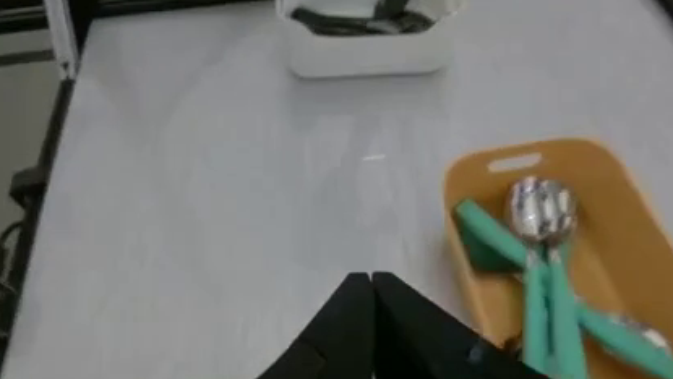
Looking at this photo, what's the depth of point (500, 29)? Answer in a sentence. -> In camera coordinates, point (500, 29) has a depth of 644 mm.
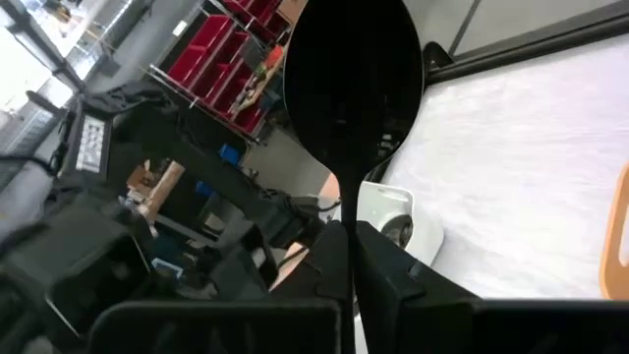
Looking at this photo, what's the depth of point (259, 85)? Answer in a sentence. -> In camera coordinates, point (259, 85) has a depth of 2837 mm.
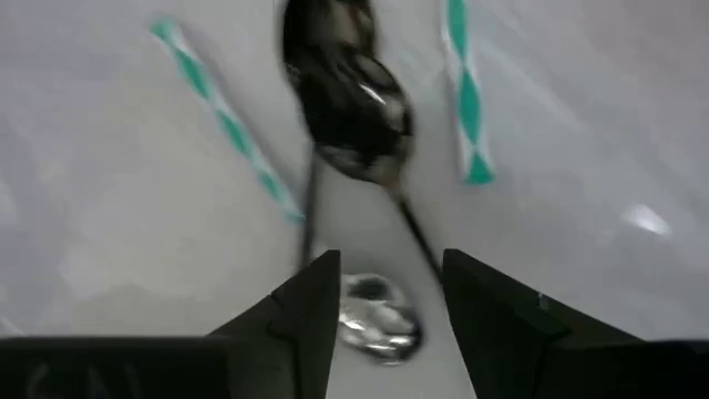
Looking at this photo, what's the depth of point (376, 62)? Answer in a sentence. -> In camera coordinates, point (376, 62) has a depth of 134 mm.
